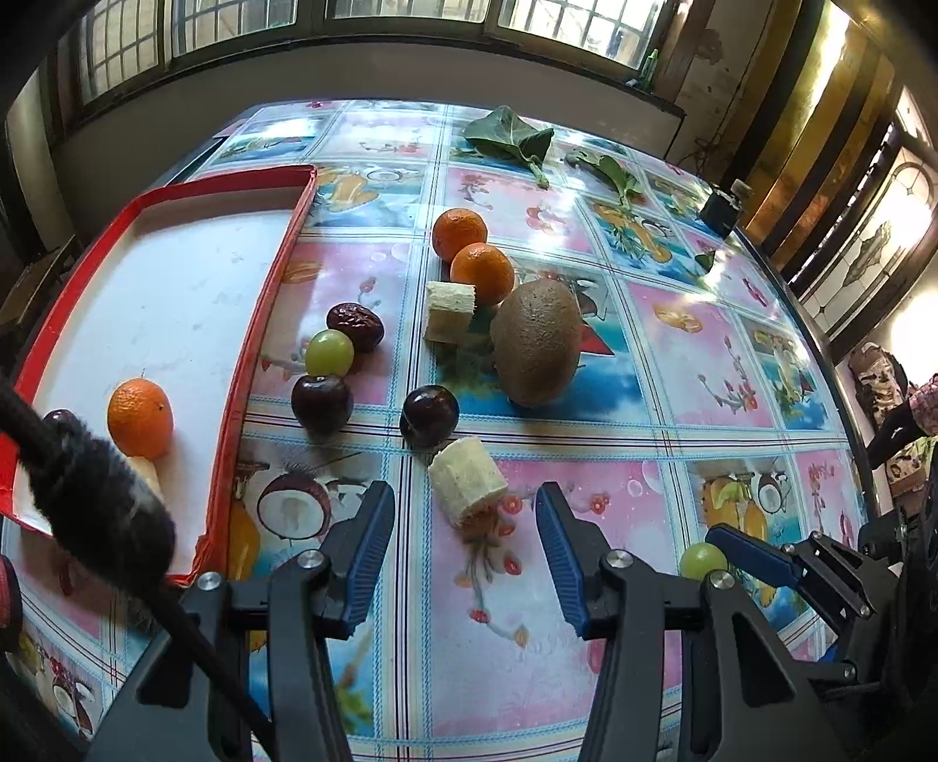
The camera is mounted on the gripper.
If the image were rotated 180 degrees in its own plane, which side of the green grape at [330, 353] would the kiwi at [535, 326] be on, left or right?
left
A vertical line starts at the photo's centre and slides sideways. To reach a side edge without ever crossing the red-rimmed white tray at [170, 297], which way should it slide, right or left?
right
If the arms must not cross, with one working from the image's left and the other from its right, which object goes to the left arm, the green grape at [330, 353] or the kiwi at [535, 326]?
the green grape
